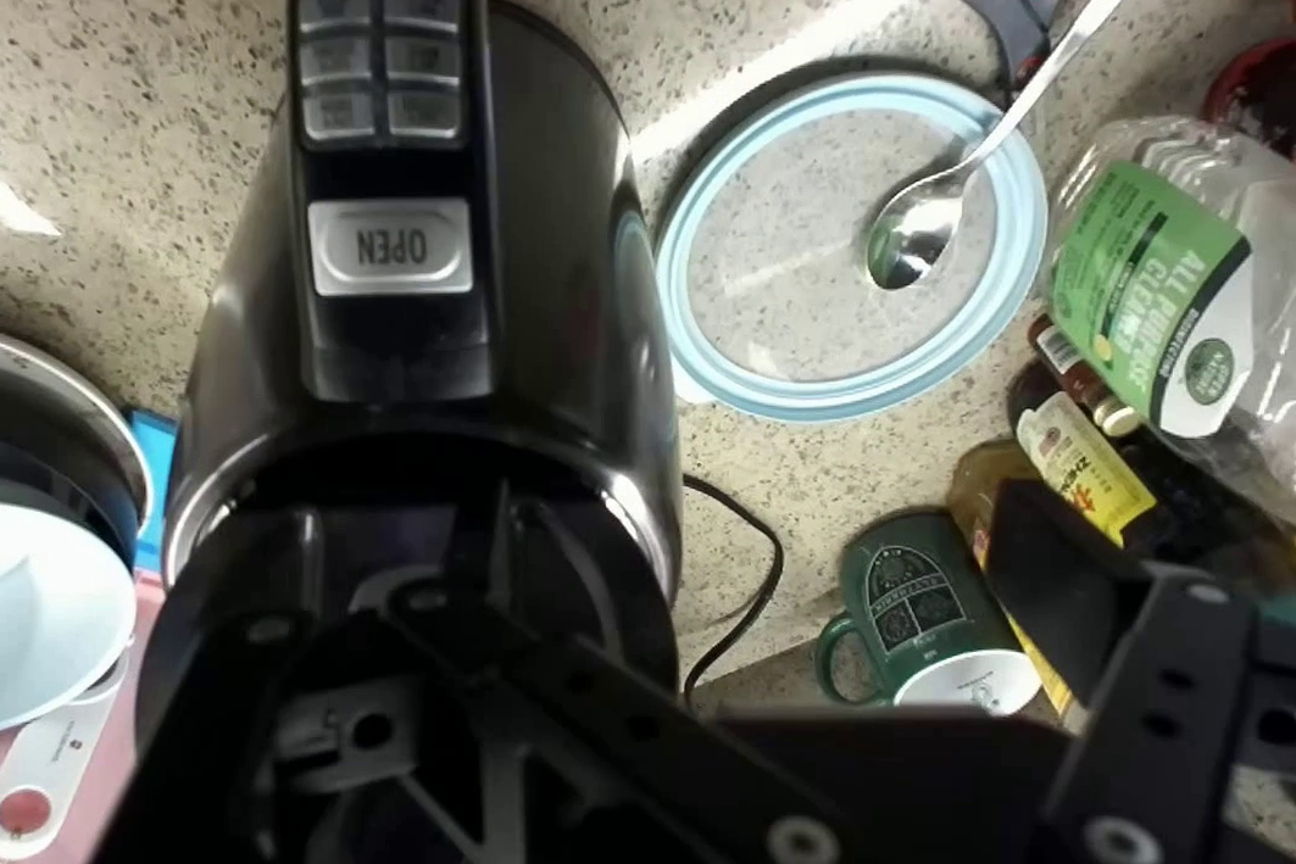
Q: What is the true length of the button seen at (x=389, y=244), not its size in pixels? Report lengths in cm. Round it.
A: 3cm.
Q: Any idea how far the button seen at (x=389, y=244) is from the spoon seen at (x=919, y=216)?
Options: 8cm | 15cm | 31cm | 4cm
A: 31cm
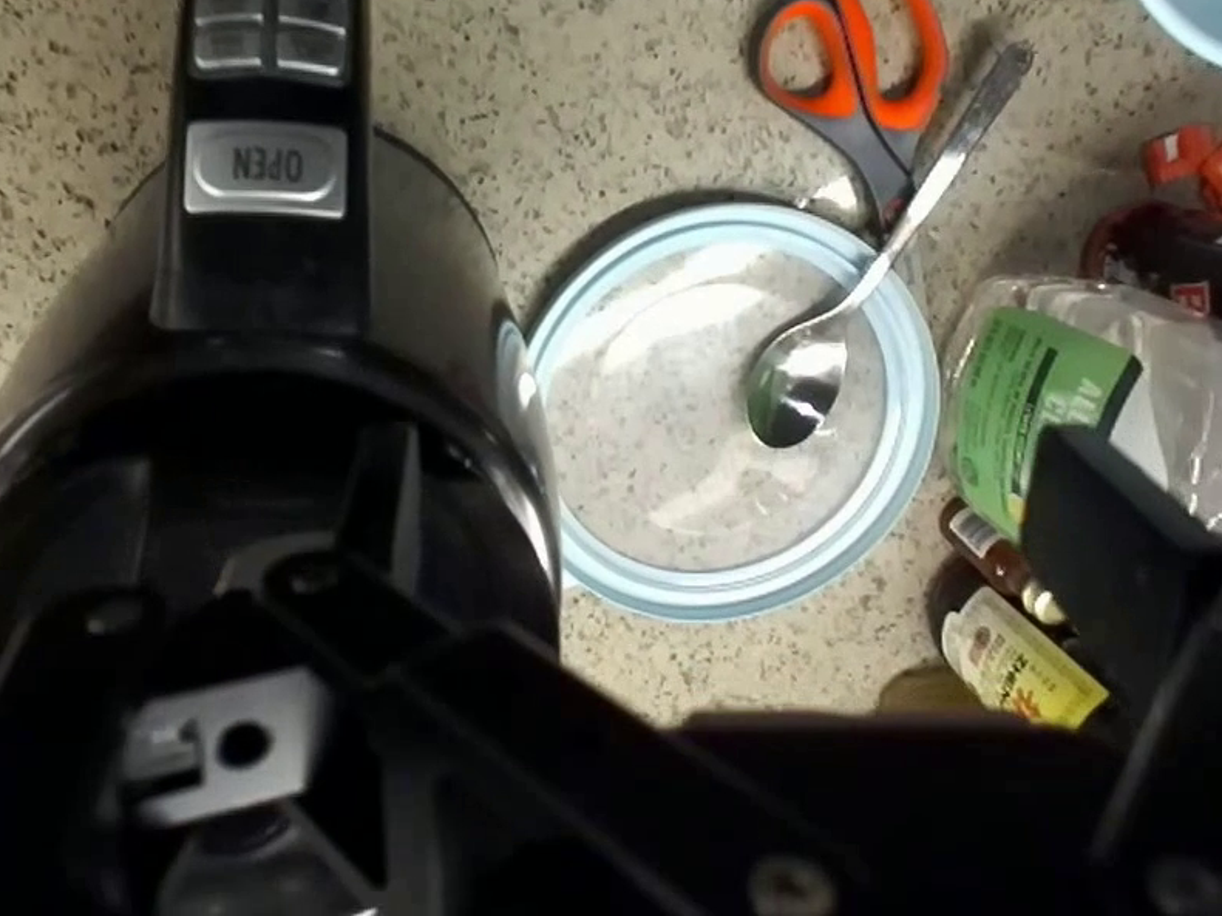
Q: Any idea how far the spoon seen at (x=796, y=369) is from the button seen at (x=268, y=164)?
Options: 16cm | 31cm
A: 31cm
